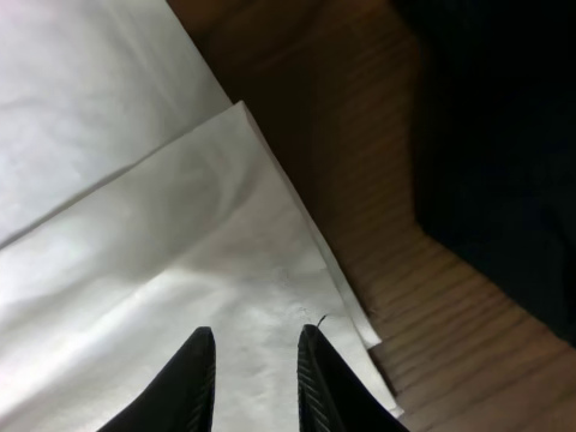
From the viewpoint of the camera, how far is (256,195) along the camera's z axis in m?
0.142

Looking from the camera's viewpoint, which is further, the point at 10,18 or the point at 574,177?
the point at 10,18

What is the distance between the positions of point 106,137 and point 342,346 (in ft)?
0.383

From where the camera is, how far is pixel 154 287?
5.53 inches

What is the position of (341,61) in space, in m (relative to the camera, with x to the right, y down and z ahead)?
(0.019, -0.056, 0.142)

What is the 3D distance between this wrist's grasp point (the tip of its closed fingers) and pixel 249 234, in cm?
5.6

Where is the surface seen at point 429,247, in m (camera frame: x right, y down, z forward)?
(0.051, 0.012, 0.147)

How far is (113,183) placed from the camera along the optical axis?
139 mm

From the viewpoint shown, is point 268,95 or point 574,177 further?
point 268,95

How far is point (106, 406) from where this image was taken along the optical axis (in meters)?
0.142

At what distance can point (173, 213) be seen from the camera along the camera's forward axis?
0.140 m

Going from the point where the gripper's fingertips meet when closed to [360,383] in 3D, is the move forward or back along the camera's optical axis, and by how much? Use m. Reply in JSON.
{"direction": "back", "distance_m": 0.026}

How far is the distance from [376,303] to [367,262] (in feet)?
0.051

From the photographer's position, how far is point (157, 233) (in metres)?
0.140

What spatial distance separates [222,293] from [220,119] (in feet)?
0.209

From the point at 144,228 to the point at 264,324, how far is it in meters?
0.057

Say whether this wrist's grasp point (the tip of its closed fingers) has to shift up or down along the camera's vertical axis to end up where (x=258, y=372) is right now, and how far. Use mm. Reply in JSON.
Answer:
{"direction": "down", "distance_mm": 24}

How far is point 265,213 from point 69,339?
87 mm

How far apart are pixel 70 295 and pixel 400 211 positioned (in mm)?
126

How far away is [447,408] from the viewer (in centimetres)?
15.0

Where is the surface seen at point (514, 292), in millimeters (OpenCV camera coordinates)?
(79, 27, 142)

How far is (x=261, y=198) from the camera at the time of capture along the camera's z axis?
0.467 feet

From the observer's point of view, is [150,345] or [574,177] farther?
[150,345]

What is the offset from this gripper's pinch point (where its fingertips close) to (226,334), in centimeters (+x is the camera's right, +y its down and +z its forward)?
(-1.5, 0.9, 4.8)

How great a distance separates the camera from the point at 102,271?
5.47 inches
